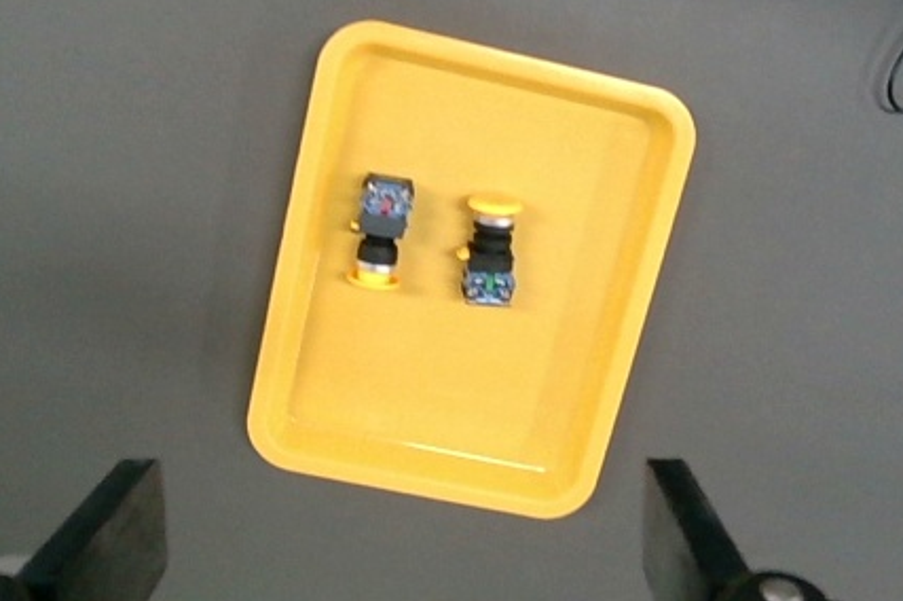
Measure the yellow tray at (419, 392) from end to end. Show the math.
True span: about 33.2 cm
Edges: (419, 494), (517, 56)
Apparent span = sqrt((517 - 419)^2 + (494 - 56)^2) = 449 px
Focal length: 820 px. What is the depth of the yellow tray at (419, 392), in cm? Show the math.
Distance = focal length * true span / apparent span = 820 * 33.2 / 449 = 60.6 cm
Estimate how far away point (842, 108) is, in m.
0.594
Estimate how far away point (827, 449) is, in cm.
64.6
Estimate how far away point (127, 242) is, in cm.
59.8
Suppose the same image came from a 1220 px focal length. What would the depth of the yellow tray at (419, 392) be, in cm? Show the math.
Distance = focal length * true span / apparent span = 1220 * 33.2 / 449 = 90.2 cm
